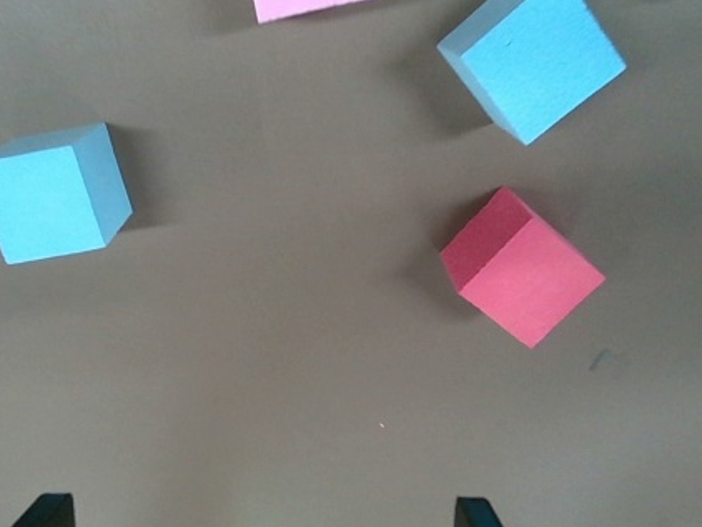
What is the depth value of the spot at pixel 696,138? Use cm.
41 centimetres
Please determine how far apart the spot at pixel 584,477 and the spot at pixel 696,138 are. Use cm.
27 centimetres
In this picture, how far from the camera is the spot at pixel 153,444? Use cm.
48 centimetres
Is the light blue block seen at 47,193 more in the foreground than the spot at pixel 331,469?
yes
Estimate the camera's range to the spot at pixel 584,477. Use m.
0.52 metres
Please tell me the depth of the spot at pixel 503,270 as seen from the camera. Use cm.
37 centimetres
